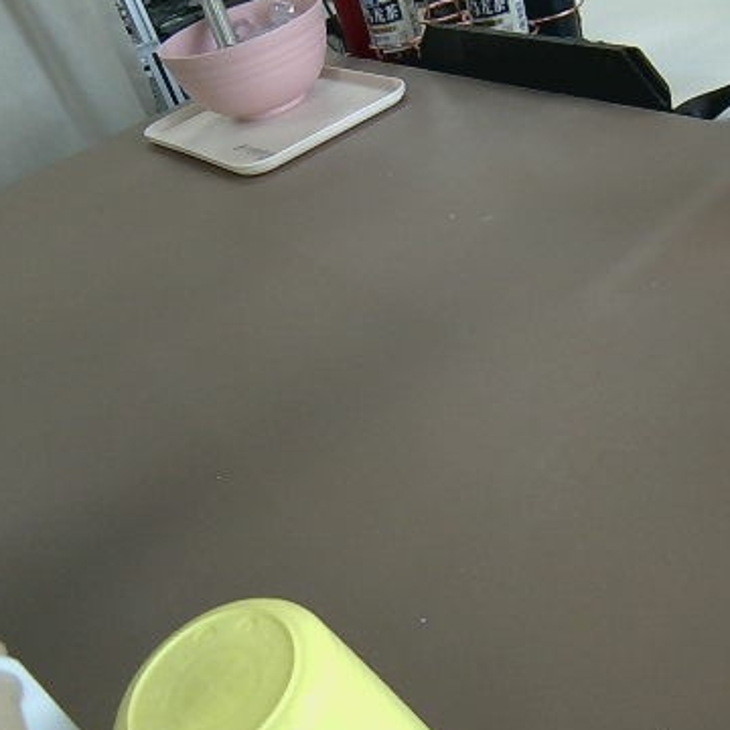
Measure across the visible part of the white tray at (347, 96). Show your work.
Physical size ≈ 26.3 cm
Opposite edges: (178, 150), (402, 91)
Size in pixels = √((402 - 178)² + (150 - 91)²) = 232 px
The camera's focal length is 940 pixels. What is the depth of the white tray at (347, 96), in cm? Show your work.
Distance from the camera = focal length × physical size / size in pixels = 940 × 26.3 / 232 = 106.6 cm
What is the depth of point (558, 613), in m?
0.421
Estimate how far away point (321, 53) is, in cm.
109.3
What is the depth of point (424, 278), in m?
0.698
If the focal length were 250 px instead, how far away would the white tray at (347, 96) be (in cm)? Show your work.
Distance from the camera = focal length × physical size / size in pixels = 250 × 26.3 / 232 = 28.3 cm
